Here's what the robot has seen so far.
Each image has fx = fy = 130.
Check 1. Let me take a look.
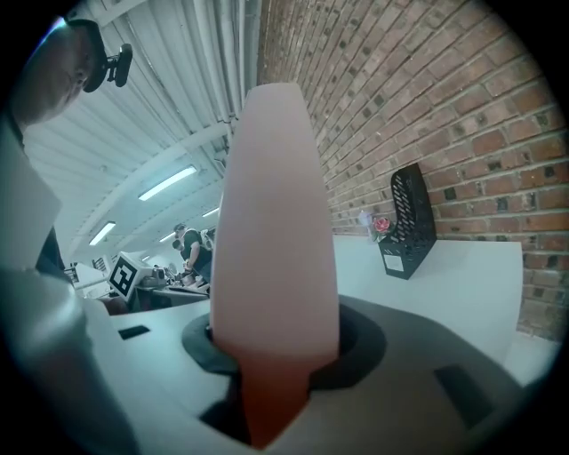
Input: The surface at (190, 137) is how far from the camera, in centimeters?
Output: ~157.5 cm
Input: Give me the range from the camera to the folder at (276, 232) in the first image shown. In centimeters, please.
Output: ~6.7 cm
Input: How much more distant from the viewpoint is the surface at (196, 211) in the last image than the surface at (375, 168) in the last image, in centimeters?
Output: ~314.5 cm
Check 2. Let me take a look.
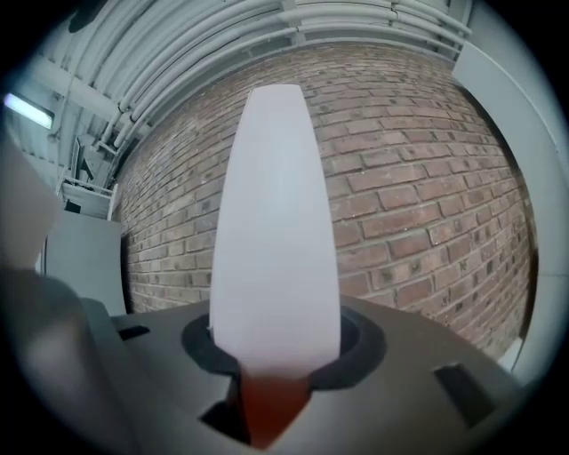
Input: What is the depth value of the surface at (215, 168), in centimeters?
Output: ~42.9 cm
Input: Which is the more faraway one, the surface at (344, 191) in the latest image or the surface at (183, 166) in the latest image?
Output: the surface at (183, 166) in the latest image
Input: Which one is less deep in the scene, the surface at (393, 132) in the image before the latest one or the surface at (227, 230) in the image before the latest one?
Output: the surface at (227, 230) in the image before the latest one
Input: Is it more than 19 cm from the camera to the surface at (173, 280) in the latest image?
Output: yes
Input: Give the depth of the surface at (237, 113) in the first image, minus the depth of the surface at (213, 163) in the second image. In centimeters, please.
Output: 84.9 cm
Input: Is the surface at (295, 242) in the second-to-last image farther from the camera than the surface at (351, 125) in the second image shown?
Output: no
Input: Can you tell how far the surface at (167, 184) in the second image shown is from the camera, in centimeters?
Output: ~51.6 cm
